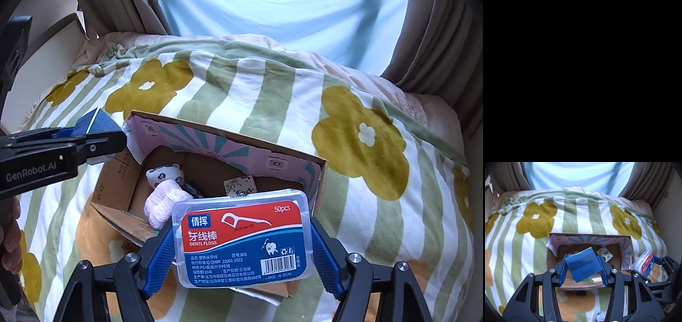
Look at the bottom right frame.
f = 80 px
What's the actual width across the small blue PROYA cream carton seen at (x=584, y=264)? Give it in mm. Approximately 37 mm.
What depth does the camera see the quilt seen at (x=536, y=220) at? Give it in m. About 0.359 m from the camera.
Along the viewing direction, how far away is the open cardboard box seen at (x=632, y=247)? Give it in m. That's 0.282 m.
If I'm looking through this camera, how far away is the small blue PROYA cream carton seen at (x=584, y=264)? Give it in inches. Approximately 3.5 in.
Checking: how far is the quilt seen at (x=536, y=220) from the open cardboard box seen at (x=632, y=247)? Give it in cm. roughly 49.8 cm
